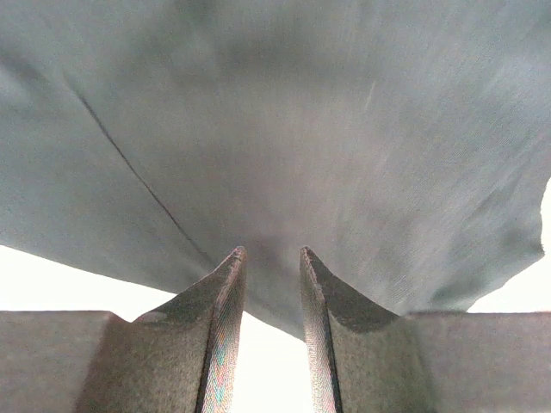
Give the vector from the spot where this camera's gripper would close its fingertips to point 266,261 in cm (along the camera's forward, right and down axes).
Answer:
(2.9, -0.4, 0.8)

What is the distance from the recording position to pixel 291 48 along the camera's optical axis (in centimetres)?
13.2

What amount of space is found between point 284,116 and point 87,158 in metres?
0.089

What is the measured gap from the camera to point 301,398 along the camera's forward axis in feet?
0.818

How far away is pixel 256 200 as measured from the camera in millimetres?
159

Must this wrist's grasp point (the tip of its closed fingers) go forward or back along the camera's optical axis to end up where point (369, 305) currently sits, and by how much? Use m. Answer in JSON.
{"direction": "back", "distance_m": 0.066}

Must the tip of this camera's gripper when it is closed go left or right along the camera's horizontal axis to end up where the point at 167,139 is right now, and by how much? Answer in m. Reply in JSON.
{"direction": "left", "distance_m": 0.045}

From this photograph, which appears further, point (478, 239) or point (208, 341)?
point (478, 239)

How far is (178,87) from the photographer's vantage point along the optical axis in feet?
0.450

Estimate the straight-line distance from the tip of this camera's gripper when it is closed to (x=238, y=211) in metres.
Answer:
0.028

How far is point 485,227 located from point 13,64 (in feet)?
0.760

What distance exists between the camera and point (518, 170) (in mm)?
166

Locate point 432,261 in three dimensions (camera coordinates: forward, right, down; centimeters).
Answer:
(18.7, 8.7, 2.8)

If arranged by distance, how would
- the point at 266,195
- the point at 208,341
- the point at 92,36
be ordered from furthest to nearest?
1. the point at 266,195
2. the point at 92,36
3. the point at 208,341

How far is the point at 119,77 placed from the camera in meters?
0.134

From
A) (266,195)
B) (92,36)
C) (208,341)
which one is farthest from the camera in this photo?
(266,195)

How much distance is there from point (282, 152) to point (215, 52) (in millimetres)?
49

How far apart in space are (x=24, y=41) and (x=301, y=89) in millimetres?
107

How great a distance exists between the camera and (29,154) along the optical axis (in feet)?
0.475

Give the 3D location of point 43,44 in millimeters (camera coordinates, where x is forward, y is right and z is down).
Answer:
(126, -88, -63)

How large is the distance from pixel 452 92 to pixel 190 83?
111 mm

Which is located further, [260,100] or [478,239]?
[478,239]

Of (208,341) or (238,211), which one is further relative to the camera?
(238,211)

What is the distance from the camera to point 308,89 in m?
0.141

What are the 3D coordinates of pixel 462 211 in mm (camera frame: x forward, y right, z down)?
(174, 97, 0)

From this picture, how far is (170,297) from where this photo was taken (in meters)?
0.191

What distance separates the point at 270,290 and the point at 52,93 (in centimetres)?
13.8
